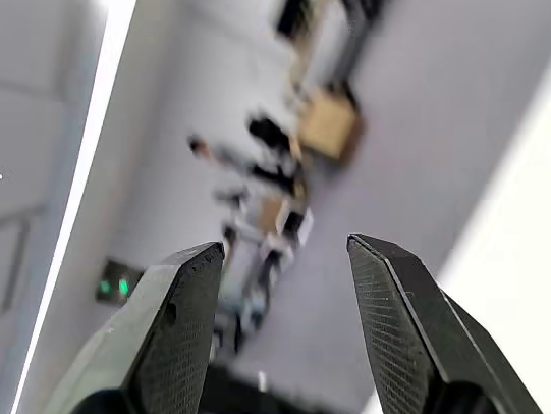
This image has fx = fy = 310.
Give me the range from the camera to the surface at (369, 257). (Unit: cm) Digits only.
8.0
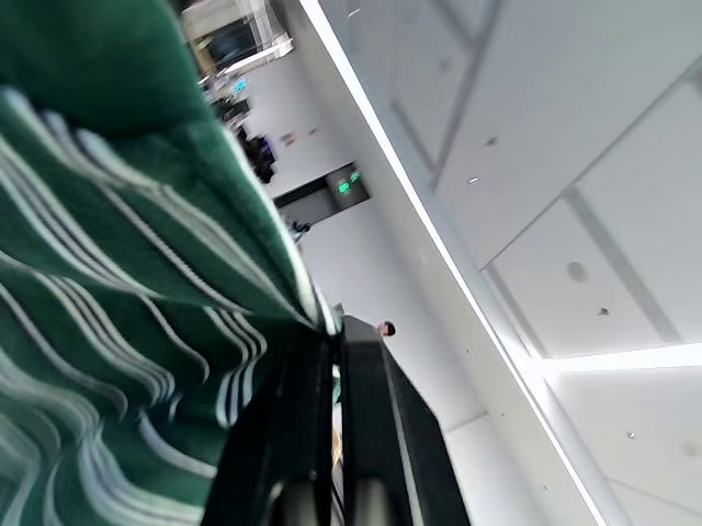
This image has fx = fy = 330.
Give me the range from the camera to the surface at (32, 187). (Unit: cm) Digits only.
7.2
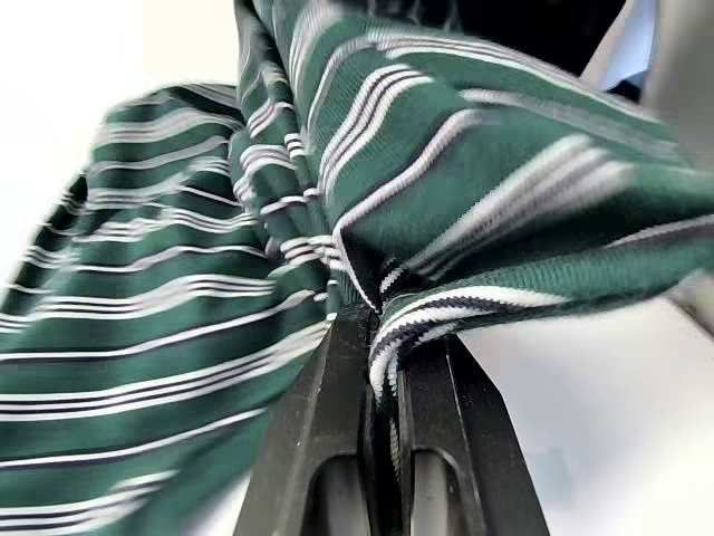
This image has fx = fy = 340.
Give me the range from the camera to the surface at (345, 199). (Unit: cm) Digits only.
7.0
